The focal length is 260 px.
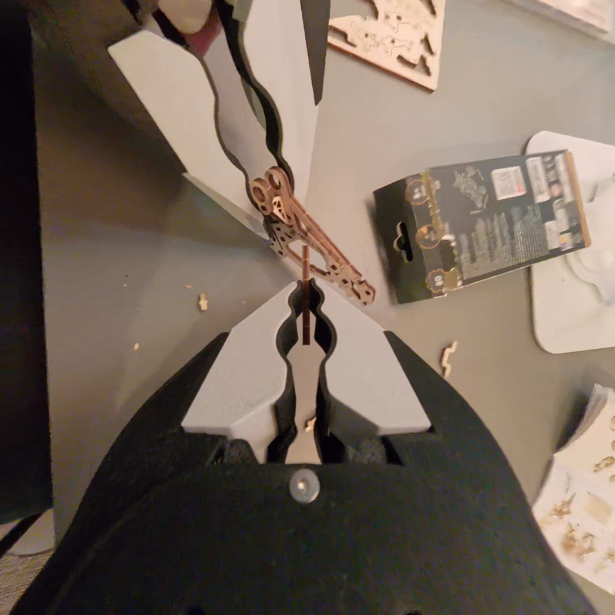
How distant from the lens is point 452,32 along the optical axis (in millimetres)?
236

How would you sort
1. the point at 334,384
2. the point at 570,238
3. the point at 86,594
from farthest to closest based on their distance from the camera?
the point at 570,238
the point at 334,384
the point at 86,594

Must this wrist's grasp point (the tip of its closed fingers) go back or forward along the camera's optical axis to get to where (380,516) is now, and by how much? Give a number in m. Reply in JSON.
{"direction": "back", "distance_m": 0.107}

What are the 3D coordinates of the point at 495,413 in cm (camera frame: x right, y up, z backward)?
(17.7, -9.9, -24.3)

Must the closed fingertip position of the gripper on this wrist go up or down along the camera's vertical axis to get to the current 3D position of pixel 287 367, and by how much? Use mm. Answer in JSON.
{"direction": "down", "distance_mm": 34}

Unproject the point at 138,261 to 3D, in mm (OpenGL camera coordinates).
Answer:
(-106, 29, -162)

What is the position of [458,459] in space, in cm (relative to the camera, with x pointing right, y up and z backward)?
(3.4, -3.4, -5.8)

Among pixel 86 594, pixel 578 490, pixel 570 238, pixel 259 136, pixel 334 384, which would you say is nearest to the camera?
pixel 86 594

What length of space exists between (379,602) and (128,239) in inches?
7.61

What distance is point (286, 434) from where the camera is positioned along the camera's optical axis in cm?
18.5

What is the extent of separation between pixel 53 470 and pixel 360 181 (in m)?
0.278

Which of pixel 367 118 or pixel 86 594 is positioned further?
pixel 367 118

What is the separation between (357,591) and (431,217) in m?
0.207

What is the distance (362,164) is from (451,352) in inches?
6.91

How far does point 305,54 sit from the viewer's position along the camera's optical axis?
103 millimetres

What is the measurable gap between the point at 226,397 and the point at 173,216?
0.145 m

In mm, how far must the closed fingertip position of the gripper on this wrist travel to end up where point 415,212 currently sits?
104

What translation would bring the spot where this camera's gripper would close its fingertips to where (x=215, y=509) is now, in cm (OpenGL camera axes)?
(-1.7, -5.1, 10.6)

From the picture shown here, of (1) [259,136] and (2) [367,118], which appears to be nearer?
(1) [259,136]

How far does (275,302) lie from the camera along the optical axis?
11.1 cm

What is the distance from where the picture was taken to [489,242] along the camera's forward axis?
208 millimetres

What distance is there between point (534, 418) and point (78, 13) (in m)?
0.394

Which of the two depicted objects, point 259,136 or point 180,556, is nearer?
point 180,556

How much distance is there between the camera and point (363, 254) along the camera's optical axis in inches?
8.18

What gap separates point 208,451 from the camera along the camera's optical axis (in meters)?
0.058

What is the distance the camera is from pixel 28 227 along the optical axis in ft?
0.482

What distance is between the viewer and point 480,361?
239 mm
